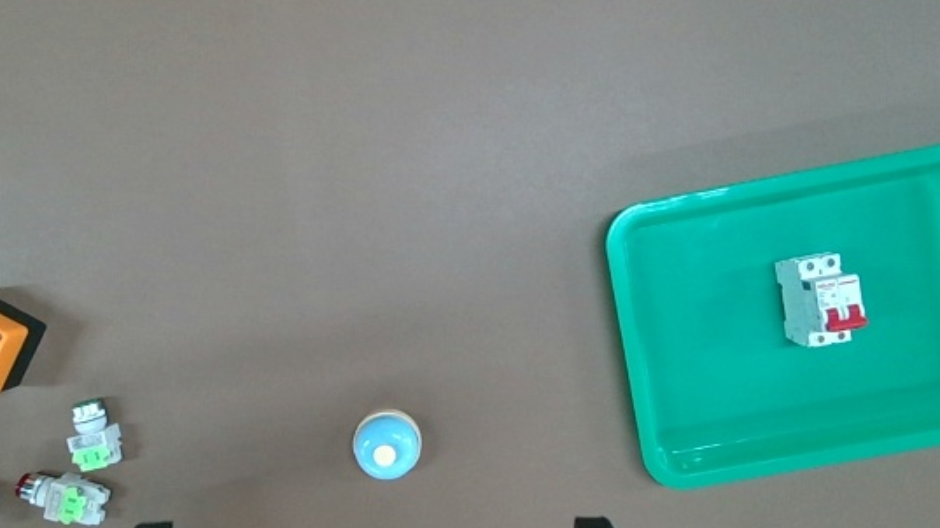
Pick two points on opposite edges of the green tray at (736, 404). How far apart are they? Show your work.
Physical size ≈ 26.3 cm
Edges: (785, 176), (835, 461)
Size in the image = √((835 - 785)² + (461 - 176)²) = 289 px
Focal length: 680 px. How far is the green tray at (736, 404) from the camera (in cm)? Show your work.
Depth = focal length × physical size / size in the image = 680 × 26.3 / 289 = 61.9 cm
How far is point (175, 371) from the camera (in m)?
0.65
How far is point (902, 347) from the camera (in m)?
0.62
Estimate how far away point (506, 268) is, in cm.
63.2
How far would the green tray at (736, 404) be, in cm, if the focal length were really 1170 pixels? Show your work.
Depth = focal length × physical size / size in the image = 1170 × 26.3 / 289 = 106.5 cm
